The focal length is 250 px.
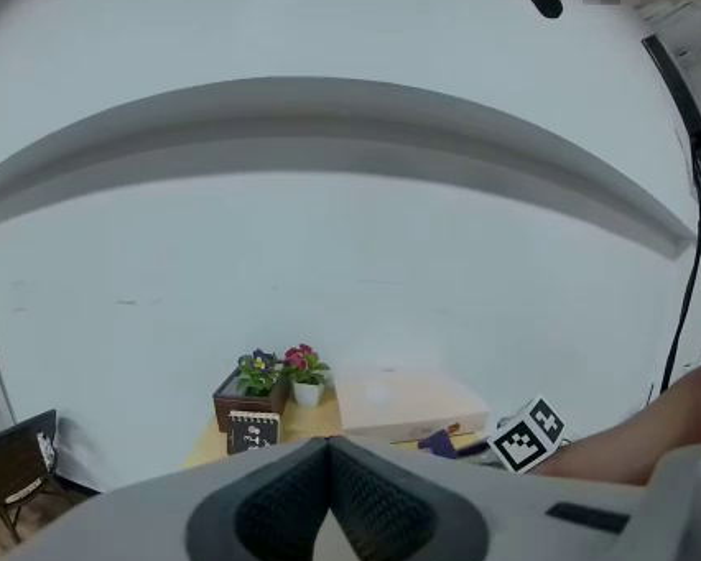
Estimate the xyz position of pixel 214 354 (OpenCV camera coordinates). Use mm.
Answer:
(-375, 199, 605)

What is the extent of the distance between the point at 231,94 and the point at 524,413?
0.779m

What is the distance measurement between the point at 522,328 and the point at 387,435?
1.956ft

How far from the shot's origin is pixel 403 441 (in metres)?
0.431

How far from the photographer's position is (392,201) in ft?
2.108

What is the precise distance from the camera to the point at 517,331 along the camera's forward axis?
0.726 metres

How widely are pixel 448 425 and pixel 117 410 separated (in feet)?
3.326

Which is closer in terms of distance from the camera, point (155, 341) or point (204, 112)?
point (204, 112)

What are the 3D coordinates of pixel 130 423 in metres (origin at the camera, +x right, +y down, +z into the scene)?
(-0.748, 0.468, 0.569)

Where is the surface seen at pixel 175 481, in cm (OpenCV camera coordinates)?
(-5.7, 6.5, 5.4)

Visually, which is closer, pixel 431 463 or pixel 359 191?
pixel 431 463

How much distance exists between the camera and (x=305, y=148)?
1.975 feet

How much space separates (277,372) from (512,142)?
2.913ft

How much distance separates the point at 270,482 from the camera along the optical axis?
0.199ft

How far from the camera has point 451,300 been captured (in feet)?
2.247

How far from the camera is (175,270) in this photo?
579mm

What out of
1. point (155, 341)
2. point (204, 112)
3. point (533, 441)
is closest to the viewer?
point (533, 441)

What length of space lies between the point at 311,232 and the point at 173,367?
55.6 cm

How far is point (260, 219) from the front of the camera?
0.602 m

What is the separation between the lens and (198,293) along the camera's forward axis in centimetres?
59.1

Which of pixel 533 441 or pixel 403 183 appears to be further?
pixel 403 183

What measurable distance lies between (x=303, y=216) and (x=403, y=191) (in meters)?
0.266

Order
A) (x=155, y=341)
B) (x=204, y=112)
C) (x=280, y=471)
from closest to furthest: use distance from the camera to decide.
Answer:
1. (x=280, y=471)
2. (x=204, y=112)
3. (x=155, y=341)
